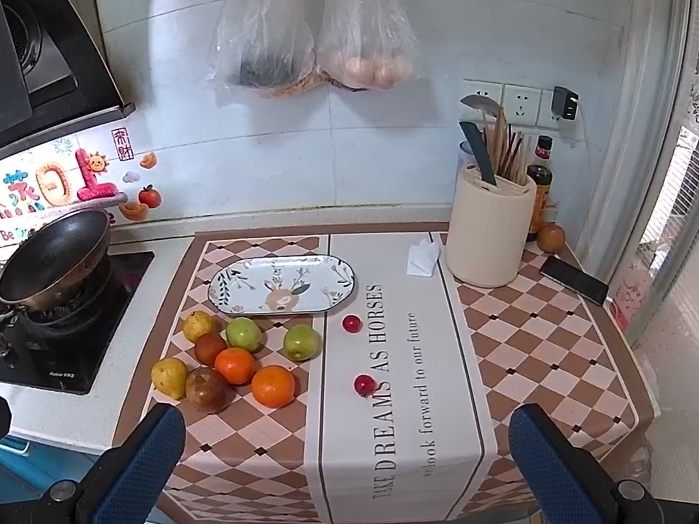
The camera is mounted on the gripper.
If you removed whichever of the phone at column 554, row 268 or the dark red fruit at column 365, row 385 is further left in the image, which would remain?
the phone
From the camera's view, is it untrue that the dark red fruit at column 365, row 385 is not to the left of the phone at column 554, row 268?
yes
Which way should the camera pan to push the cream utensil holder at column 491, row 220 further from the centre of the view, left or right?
left
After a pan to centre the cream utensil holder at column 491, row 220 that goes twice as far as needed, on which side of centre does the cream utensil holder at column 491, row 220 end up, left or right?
left
